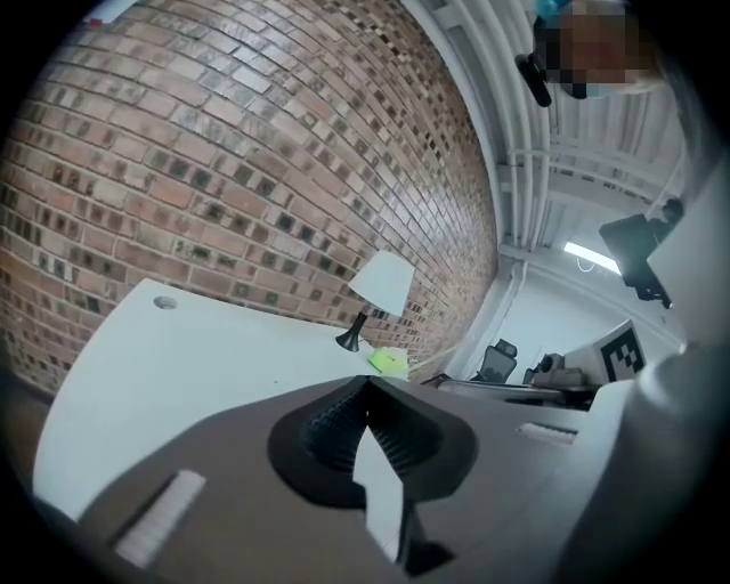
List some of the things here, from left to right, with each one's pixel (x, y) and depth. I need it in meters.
1. yellow-green sticky note: [381, 359], 0.560 m
2. table lamp: [383, 283], 0.520 m
3. black office chair: [499, 363], 1.805 m

